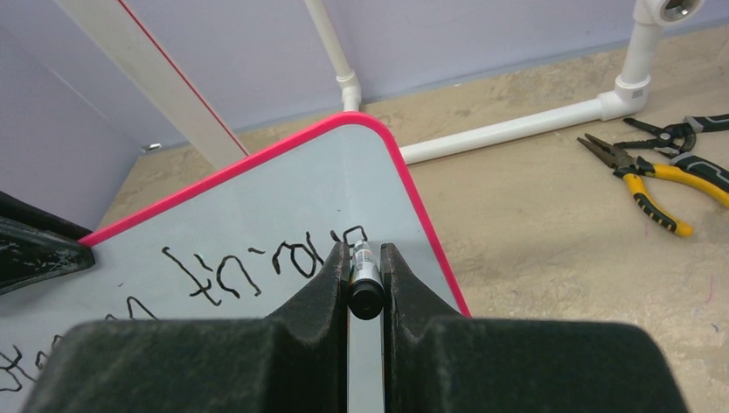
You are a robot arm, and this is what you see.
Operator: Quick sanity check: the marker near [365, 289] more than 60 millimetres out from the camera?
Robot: Yes.
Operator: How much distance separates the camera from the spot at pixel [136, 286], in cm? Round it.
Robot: 23 centimetres.
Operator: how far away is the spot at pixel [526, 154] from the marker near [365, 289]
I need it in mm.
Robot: 432 millimetres.
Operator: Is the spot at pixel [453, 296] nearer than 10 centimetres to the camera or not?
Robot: No.
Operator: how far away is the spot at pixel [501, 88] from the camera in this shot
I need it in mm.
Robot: 564 millimetres.
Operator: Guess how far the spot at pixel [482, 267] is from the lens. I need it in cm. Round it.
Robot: 42 centimetres.
